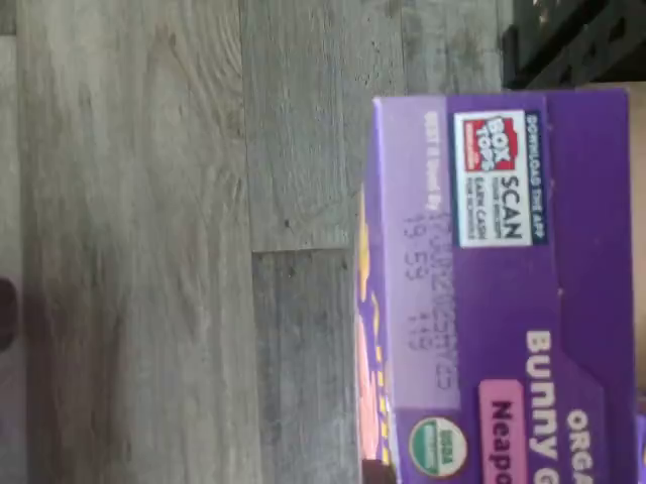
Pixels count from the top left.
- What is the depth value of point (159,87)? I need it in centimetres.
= 53.4
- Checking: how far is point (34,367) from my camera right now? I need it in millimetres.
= 520
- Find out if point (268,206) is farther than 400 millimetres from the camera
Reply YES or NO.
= YES
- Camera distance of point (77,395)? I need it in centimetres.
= 51.9
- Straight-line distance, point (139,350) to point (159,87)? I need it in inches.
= 9.0
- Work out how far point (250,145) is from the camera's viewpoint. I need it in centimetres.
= 53.3
